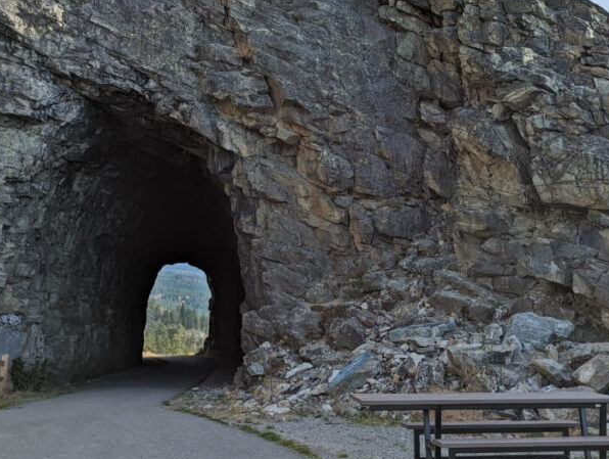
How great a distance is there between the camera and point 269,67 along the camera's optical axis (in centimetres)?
2136

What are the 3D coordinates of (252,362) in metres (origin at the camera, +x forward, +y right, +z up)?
(19.96, -1.58, -4.16)

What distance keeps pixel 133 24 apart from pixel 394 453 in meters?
16.4

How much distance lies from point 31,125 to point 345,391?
12542mm

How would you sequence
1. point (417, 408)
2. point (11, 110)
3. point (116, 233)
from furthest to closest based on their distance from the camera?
1. point (116, 233)
2. point (11, 110)
3. point (417, 408)

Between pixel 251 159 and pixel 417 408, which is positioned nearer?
pixel 417 408

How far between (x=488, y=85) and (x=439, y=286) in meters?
7.62

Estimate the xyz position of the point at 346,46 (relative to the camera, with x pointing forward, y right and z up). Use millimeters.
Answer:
(22609, 1615, 6939)

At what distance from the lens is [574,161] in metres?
18.8

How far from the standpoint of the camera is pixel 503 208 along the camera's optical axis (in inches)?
788

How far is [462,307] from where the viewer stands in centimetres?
1868

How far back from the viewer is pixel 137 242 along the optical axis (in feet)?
93.4

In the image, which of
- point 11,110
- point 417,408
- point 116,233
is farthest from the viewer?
point 116,233

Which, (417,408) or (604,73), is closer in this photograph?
(417,408)

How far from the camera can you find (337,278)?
21.2 metres

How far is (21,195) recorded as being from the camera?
1952 cm

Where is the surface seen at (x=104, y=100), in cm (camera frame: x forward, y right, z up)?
(2052, -653, 428)

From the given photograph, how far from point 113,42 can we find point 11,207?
605cm

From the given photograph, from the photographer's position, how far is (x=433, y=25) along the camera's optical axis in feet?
77.0

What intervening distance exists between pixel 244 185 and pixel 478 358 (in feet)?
34.3

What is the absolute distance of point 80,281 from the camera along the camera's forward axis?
23600mm

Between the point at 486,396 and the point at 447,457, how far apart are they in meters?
0.91

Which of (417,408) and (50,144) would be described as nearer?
(417,408)
